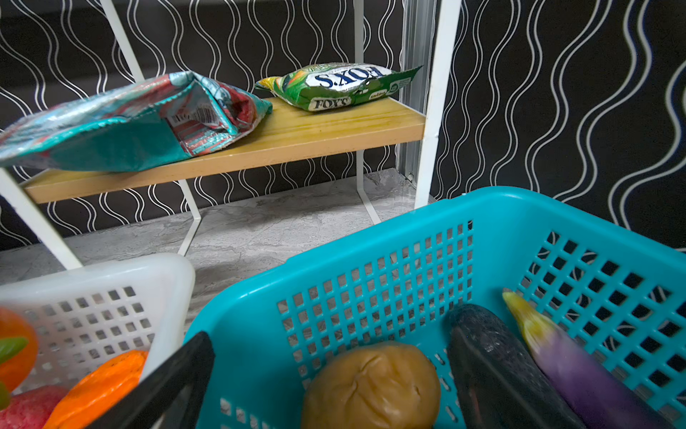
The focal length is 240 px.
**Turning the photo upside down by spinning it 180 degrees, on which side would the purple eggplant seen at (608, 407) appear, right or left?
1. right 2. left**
2

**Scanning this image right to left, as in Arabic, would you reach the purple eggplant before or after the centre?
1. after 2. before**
2

